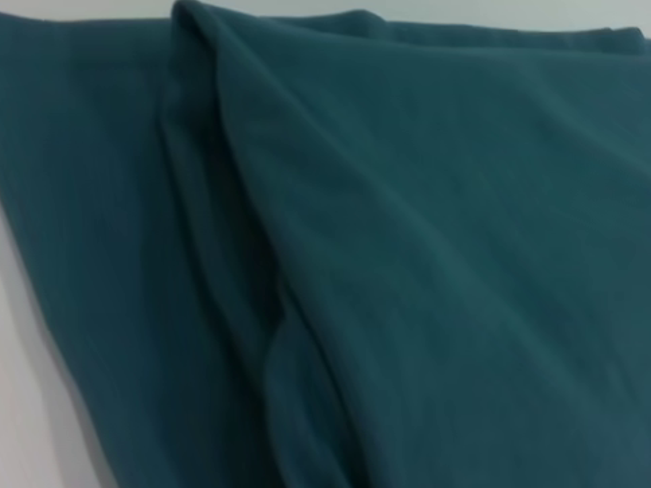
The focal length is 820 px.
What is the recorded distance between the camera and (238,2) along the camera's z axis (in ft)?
1.170

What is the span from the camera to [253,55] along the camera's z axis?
267 mm

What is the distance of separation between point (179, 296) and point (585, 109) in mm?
216

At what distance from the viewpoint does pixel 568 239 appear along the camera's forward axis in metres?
0.297

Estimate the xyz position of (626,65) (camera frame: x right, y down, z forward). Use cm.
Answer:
(14.9, -8.9, 41.6)

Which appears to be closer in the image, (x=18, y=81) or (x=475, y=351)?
(x=475, y=351)

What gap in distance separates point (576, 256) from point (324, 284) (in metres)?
0.115

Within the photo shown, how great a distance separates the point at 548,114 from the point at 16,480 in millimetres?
244

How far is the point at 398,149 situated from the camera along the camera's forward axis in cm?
28.7

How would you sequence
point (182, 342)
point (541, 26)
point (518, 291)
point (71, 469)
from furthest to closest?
point (541, 26) > point (518, 291) > point (182, 342) > point (71, 469)

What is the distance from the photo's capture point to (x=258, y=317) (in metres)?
0.235

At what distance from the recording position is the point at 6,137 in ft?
0.827

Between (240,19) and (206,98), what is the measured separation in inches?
1.23

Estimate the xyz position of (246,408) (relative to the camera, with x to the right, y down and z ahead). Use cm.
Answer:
(-2.2, 4.6, 22.9)

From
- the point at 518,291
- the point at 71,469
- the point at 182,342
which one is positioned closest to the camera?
the point at 71,469

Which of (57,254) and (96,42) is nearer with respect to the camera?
(57,254)

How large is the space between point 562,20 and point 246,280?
0.309m

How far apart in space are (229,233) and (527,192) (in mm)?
118

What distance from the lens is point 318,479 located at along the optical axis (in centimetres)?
20.0

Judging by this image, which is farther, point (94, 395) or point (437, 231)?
point (437, 231)

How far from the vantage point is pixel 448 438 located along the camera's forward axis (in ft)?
0.696

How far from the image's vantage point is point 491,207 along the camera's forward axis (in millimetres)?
292

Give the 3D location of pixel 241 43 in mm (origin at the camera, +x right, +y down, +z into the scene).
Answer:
(-28, -66, 268)
